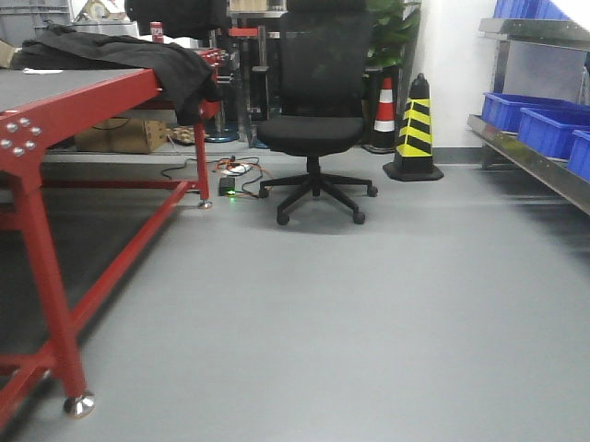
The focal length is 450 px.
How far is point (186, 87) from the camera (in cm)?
187.6
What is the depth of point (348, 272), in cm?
186.3
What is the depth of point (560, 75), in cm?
277.8
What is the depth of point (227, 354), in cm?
140.5
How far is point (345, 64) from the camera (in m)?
2.35
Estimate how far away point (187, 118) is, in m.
1.95
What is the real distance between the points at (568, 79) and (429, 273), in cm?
183.7
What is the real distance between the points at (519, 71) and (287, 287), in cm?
209.8
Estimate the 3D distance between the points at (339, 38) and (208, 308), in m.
1.59
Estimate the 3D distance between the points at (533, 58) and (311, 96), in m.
1.42
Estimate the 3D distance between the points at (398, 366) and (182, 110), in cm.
129.9
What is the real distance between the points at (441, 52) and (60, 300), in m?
2.57
